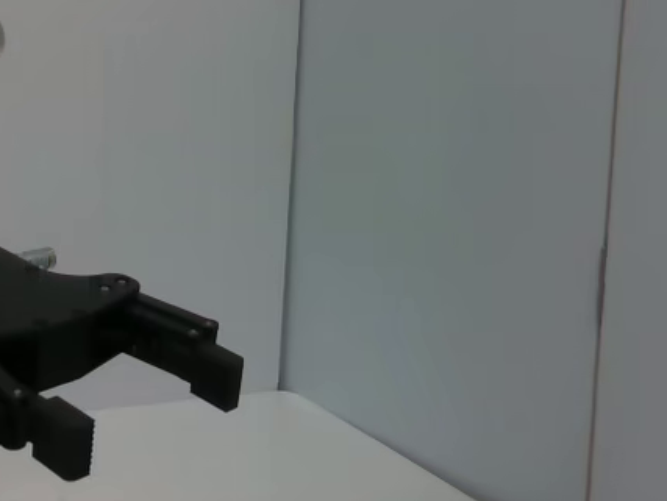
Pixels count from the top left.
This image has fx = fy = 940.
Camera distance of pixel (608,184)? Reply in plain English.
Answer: From where the picture was taken, pixel (608,184) is about 59.2 centimetres away.
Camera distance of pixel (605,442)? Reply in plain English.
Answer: From where the picture was taken, pixel (605,442) is about 61.1 centimetres away.
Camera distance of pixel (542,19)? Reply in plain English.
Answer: From where the picture was taken, pixel (542,19) is about 62.7 centimetres away.
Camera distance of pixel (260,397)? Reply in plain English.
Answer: From where the picture was taken, pixel (260,397) is about 92.9 centimetres away.
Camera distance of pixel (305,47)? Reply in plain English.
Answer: From where the picture was taken, pixel (305,47) is about 88.8 centimetres away.
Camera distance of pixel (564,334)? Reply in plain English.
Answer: From where the picture was taken, pixel (564,334) is about 63.3 centimetres away.
